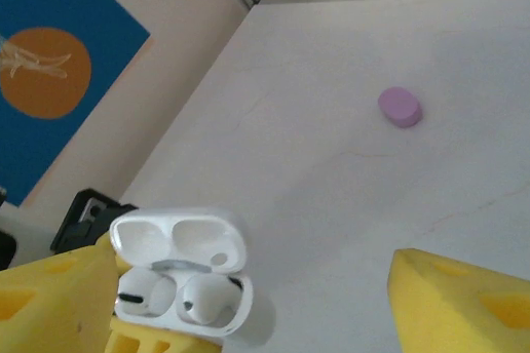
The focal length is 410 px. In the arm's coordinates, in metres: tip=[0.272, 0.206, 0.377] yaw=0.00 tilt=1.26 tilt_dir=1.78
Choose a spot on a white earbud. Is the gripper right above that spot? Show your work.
White earbud: at (145, 291)
Where the gripper would land: below the picture
Gap right in the picture ≈ -0.058 m
Gap up in the picture ≈ 0.011 m
Picture right, in the arm's axes = (cos(yaw), sin(yaw)) = (cos(0.00), sin(0.00)) = (1.000, 0.000)
Picture up, in the arm's axes = (-sin(yaw), cos(yaw)) = (0.000, 1.000)
Move = gap right × picture right + gap up × picture up = -0.058 × (1.000, 0.000) + 0.011 × (0.000, 1.000) = (-0.058, 0.011) m
Goal = tip + move = (0.272, 0.206) + (-0.058, 0.011) = (0.214, 0.217) m
Distance to move = √((-0.058)² + 0.011²) = 0.059 m
Lined up (within 0.02 m)? 0.059 ≥ 0.02, so no
